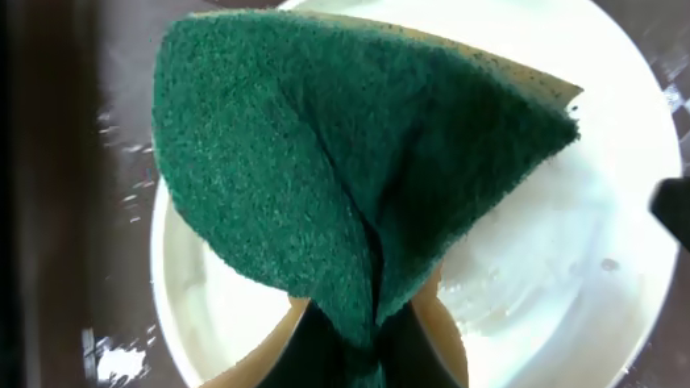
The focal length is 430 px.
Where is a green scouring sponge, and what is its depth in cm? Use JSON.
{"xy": [335, 153], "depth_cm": 7.4}
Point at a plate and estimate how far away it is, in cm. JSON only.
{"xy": [573, 243], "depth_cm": 17.8}
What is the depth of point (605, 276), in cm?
18.0
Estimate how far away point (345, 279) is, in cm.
7.3
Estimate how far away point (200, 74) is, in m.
0.076
